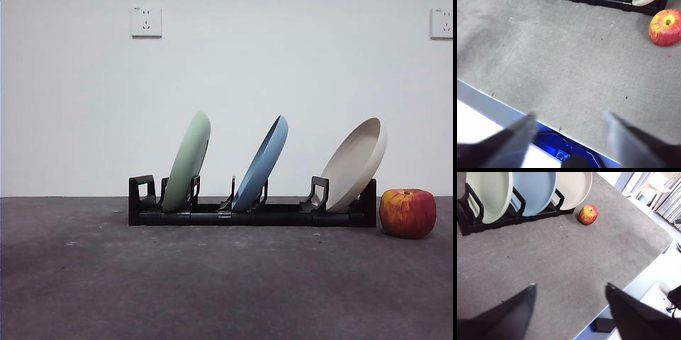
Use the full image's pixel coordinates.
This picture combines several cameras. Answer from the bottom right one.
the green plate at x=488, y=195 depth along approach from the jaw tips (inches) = 14.4
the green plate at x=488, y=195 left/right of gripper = left
